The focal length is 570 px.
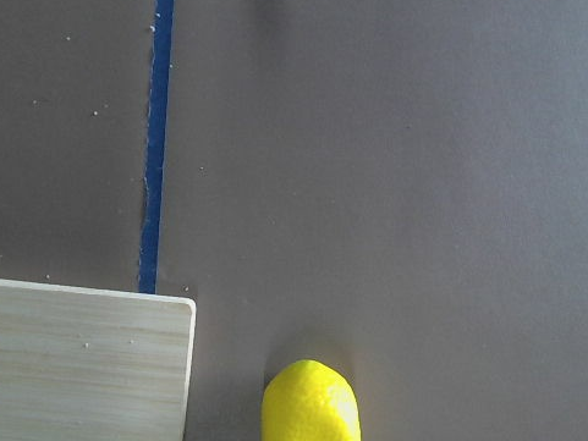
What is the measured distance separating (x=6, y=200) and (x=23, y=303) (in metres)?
0.060

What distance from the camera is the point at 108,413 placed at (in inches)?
12.13

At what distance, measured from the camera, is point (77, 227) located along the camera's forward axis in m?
0.318

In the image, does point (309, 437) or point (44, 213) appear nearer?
point (309, 437)

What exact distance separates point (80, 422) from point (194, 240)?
0.392ft

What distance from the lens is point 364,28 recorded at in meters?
0.327

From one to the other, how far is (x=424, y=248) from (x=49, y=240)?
0.215 meters

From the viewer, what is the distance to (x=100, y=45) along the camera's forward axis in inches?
12.54

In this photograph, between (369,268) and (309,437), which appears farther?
(369,268)

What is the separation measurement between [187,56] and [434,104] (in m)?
0.143

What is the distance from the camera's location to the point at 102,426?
1.010 ft

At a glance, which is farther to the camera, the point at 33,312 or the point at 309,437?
the point at 33,312

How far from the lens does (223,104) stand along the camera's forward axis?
1.057 ft

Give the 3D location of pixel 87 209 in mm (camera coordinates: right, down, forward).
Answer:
(-117, -6, 318)

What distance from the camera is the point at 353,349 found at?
1.073 ft

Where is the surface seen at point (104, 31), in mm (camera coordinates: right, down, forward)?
(-106, -106, 319)

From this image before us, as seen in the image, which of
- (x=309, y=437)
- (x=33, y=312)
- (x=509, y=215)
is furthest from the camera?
(x=509, y=215)

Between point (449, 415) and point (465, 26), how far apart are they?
8.90 inches

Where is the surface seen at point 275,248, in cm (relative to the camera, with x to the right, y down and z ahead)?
(-1.1, 1.6, 32.4)

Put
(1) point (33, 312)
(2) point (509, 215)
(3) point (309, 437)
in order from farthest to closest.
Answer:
(2) point (509, 215) → (1) point (33, 312) → (3) point (309, 437)

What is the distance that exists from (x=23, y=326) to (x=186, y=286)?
0.297 feet

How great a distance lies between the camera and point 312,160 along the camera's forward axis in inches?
12.81

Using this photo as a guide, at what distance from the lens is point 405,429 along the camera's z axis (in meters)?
0.329
